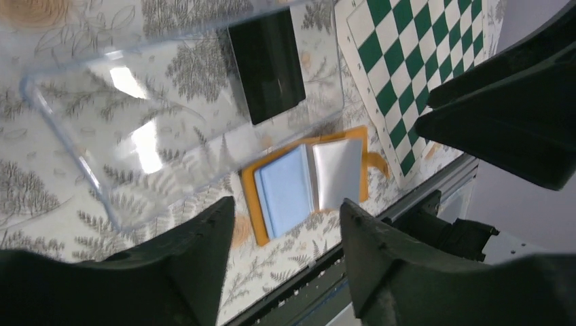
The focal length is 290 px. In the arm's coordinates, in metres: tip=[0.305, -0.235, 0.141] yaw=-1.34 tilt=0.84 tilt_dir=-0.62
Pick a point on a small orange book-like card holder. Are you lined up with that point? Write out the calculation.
Small orange book-like card holder: at (373, 159)
Spot straight below the gripper: (186, 145)
Error right in the picture: about 0.267 m
Error up in the picture: about -0.071 m
Picture right, in the arm's axes = (cos(yaw), sin(yaw)) = (cos(-1.34), sin(-1.34)) = (0.229, -0.973)
Picture up, in the arm's axes = (-sin(yaw), cos(yaw)) = (0.973, 0.229)
Move = error right * picture right + error up * picture up = 0.267 * (0.229, -0.973) + (-0.071) * (0.973, 0.229) = (-0.008, -0.276) m
Target = tip + move = (0.305, -0.235) + (-0.008, -0.276) = (0.297, -0.511) m
Distance to move = sqrt((-0.008)^2 + (-0.276)^2) = 0.276 m
Lined up (within 0.02 m)? 0.276 >= 0.02, so no
